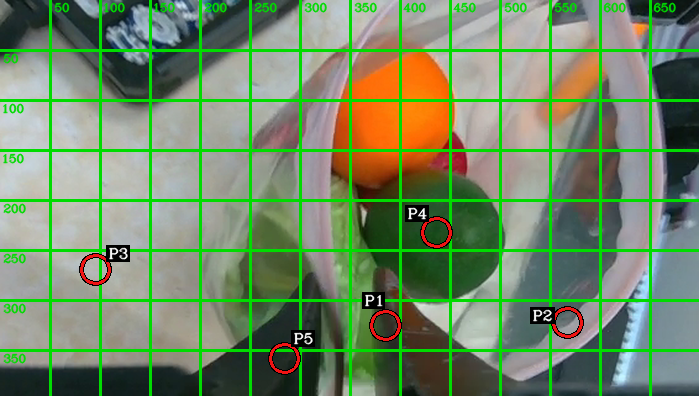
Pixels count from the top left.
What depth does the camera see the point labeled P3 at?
0.407 m

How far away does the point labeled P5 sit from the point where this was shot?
0.084 m

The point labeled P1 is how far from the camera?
0.105 m

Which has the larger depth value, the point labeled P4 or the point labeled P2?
The point labeled P4

